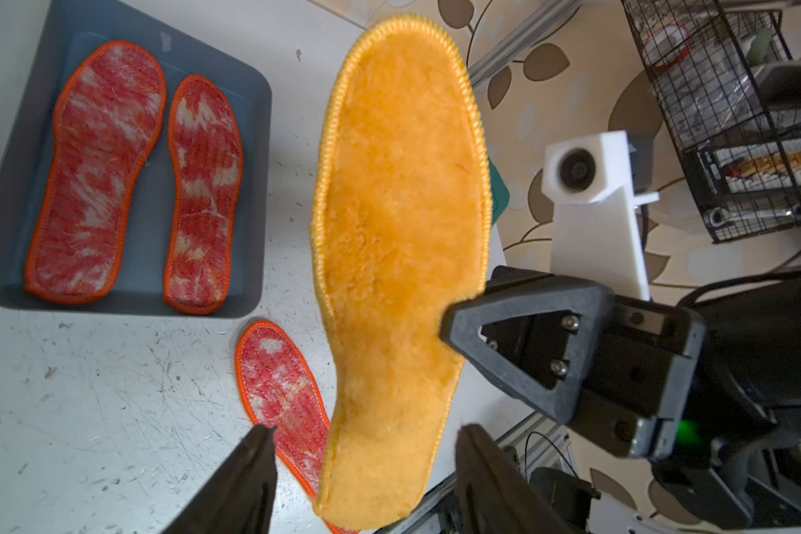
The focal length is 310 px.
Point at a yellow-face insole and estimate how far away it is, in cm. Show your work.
Pixel: (402, 201)
Edges: (314, 267), (485, 280)
Size in the image = √((485 − 314)² + (280 − 267)²) = 171 px
Physical size ≈ 7.7 cm
Depth = focal length × physical size ÷ size in the image = 310 × 7.7 ÷ 171 = 14.0 cm
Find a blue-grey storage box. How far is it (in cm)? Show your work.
Pixel: (87, 20)
Edges: (104, 312), (191, 37)
Size in the image = √((191 − 104)² + (312 − 37)²) = 288 px
Physical size ≈ 27.6 cm
Depth = focal length × physical size ÷ size in the image = 310 × 27.6 ÷ 288 = 29.7 cm
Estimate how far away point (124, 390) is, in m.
0.258
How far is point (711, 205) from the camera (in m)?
0.398
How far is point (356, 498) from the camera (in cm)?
15.3
